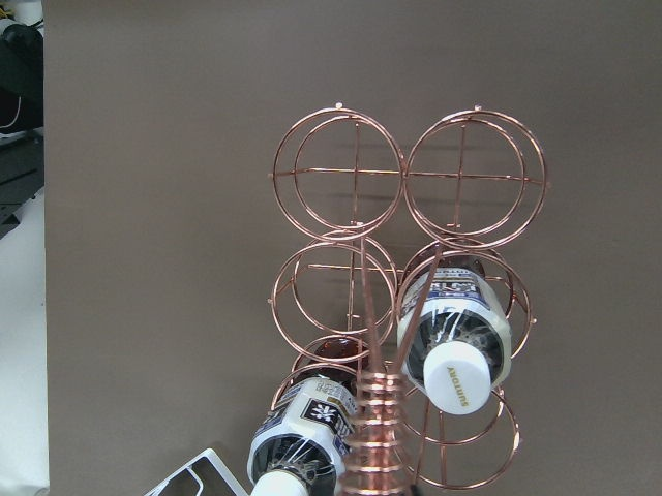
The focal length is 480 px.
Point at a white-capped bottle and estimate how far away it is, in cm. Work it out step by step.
Location: (458, 359)
Endpoints: (418, 324), (510, 348)
Size in pixels = sqrt((510 - 418)^2 + (348 - 324)^2) = 95 px
Actual size: about 4.9 cm
Distance = focal length * actual size / size in pixels = 480 * 4.9 / 95 = 24.8 cm
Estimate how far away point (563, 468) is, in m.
0.451
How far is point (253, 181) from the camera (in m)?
0.469
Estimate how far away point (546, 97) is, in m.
0.422
